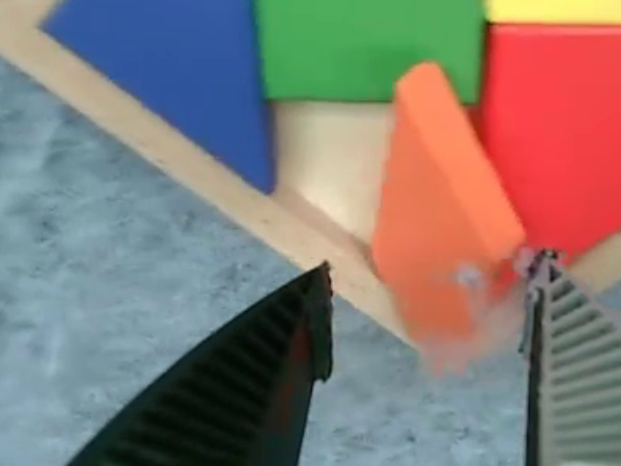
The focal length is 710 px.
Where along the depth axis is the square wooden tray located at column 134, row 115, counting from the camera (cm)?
12.6 centimeters.
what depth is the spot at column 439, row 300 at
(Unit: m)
0.138 meters.
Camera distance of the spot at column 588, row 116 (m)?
0.116 meters.
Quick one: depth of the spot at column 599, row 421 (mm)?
86 millimeters.
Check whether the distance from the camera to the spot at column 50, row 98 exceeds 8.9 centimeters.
Yes.
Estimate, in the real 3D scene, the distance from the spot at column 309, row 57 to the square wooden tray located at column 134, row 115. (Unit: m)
0.034 meters.
